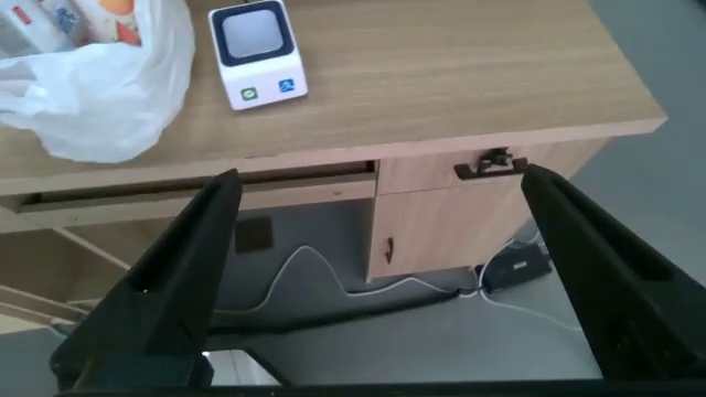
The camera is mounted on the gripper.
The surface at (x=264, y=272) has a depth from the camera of 37.2 inches.
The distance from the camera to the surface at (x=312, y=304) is 36.5 inches.
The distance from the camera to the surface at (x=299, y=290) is 37.0 inches.
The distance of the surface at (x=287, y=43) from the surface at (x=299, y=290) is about 26.9 inches.
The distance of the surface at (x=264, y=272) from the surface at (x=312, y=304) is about 6.0 inches.
